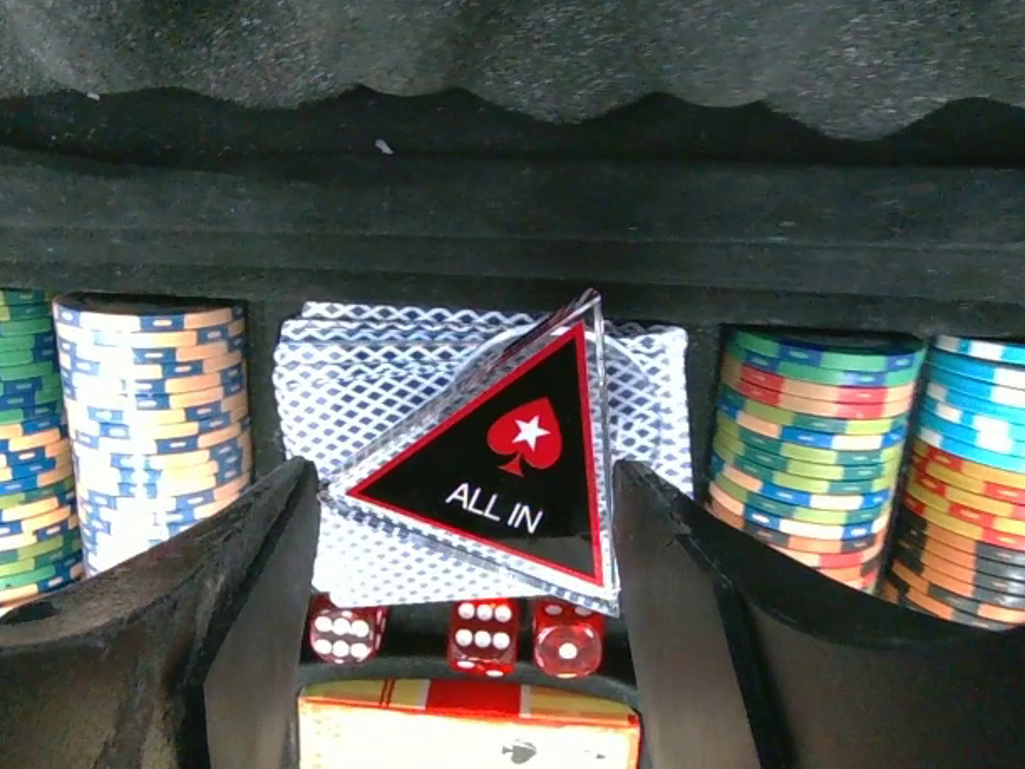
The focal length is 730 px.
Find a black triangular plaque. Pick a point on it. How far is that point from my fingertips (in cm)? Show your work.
Where the fingertips would meet: pixel (473, 471), depth: about 14.9 cm
Black triangular plaque: pixel (489, 479), depth: about 14.0 cm
Ahead = object depth - fingertip depth = 14.0 - 14.9 = -0.9 cm
Right of the fingertips: about 0.3 cm
Down from the fingertips: about 0.0 cm
Distance = sqrt(ahead^2 + right^2 + down^2) = sqrt((-0.9)^2 + 0.3^2 + 0.0^2) = 0.9 cm
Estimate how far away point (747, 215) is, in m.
0.116
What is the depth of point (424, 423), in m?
0.139
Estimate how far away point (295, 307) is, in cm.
16.6
